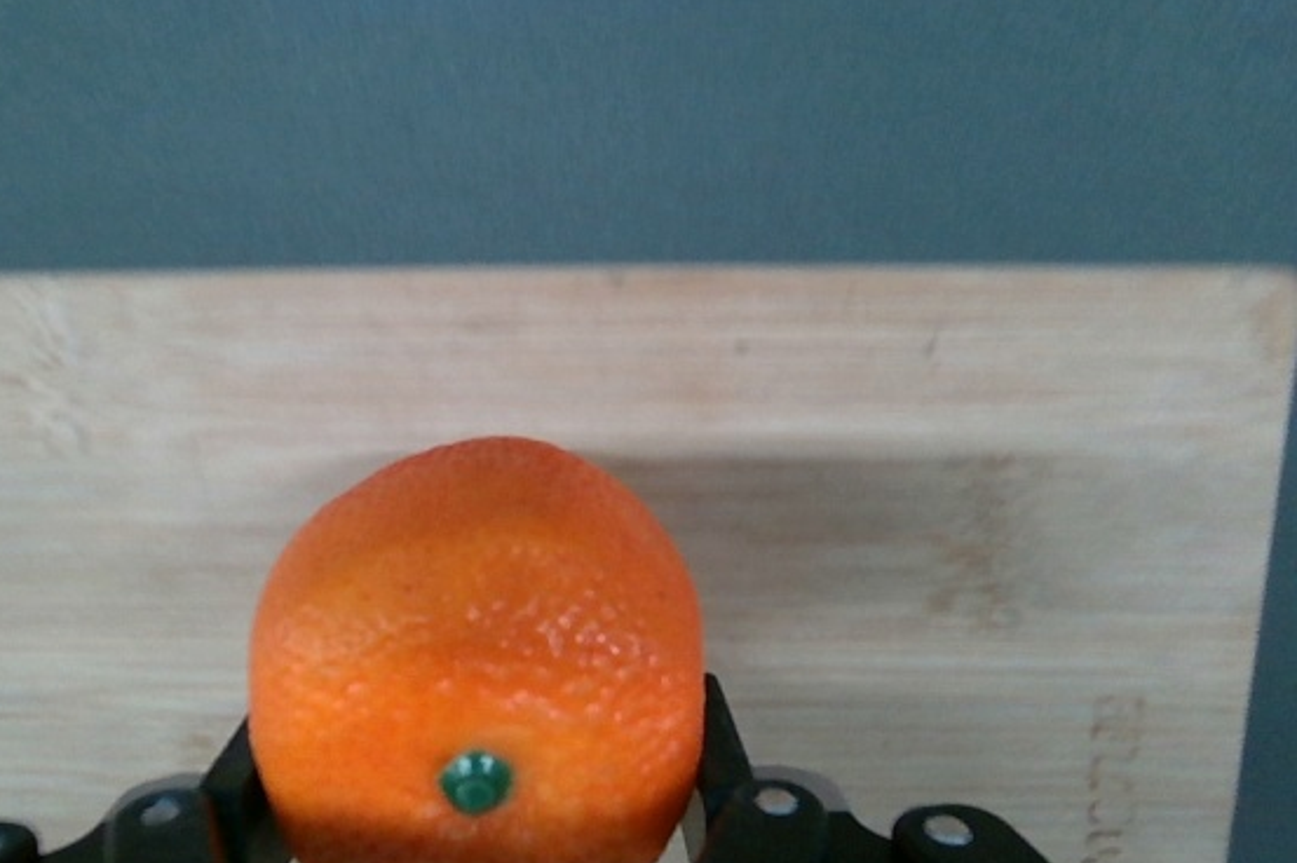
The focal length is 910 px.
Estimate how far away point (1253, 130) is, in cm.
17.5
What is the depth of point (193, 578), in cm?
18.5
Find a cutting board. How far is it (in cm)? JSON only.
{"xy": [960, 498], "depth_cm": 17.6}
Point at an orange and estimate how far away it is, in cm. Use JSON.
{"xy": [477, 648], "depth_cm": 11.3}
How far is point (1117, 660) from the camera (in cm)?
18.0
